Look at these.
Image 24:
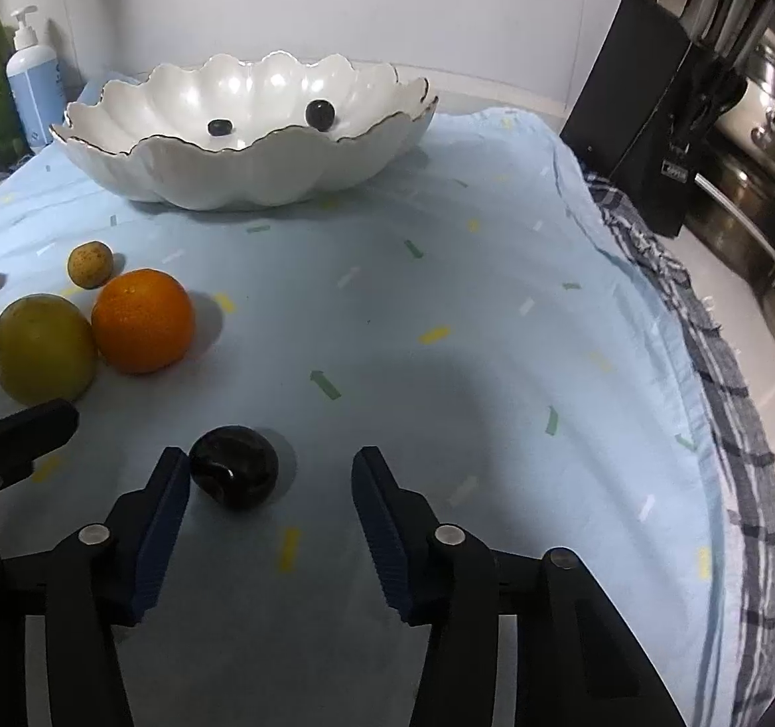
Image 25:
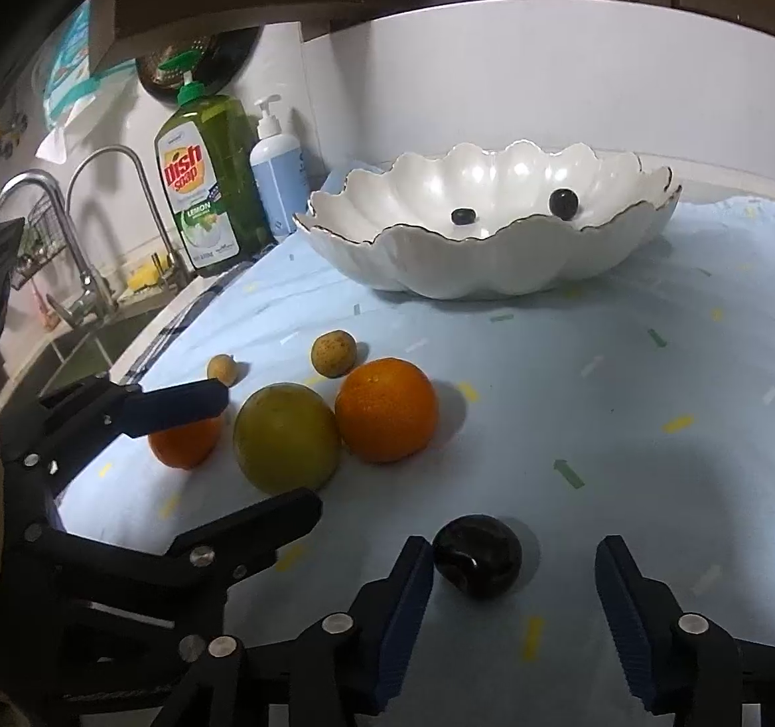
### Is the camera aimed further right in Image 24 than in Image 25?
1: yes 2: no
1

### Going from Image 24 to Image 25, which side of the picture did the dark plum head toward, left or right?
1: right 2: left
1

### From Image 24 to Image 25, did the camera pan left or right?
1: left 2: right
1

